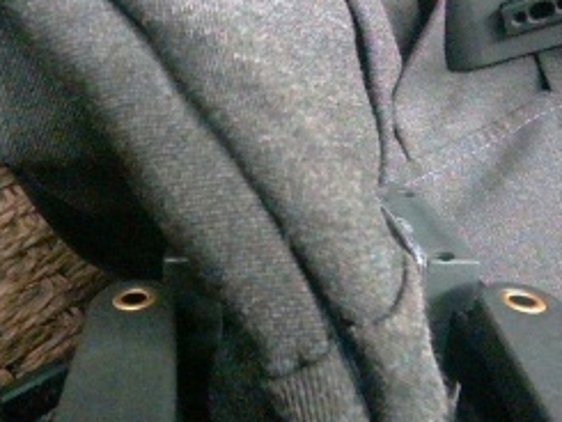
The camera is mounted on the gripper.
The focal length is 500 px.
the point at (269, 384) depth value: 0.065m.
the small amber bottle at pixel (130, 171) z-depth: No small amber bottle visible.
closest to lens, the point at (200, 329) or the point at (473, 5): The point at (200, 329).
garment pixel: (225, 136)
